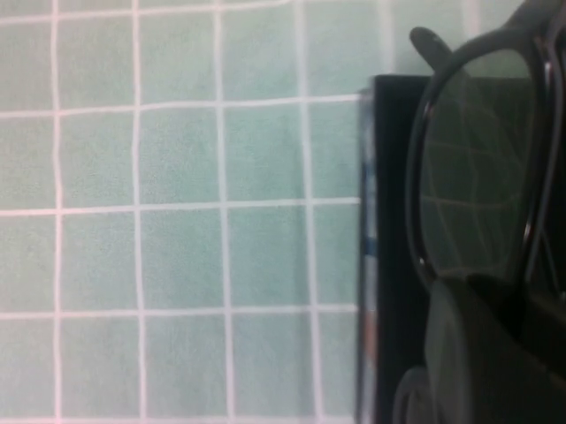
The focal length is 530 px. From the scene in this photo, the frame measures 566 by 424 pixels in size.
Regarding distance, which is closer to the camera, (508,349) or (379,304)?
(508,349)

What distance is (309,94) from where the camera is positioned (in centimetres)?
23.6

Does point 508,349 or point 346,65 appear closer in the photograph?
point 508,349

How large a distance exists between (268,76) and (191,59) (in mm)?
35

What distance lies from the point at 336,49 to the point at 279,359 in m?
0.137

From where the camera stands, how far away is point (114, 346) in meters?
0.229

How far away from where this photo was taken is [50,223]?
235 mm

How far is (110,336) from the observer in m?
0.229

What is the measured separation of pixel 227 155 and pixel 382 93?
2.76 inches

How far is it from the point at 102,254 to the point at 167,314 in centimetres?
3.9

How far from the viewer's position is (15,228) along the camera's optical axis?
0.237 m

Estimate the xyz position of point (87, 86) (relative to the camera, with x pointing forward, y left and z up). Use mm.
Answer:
(240, 86, 61)

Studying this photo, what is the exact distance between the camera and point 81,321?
0.231 m

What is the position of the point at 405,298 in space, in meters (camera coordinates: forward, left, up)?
(0.210, -0.049, -0.029)

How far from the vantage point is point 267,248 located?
9.02 inches

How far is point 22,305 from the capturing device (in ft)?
0.766

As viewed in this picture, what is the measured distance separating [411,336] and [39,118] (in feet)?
0.605

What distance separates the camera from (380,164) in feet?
0.711

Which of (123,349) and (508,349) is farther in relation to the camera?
(123,349)

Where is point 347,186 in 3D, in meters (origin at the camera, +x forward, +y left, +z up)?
(0.231, -0.028, 0.016)
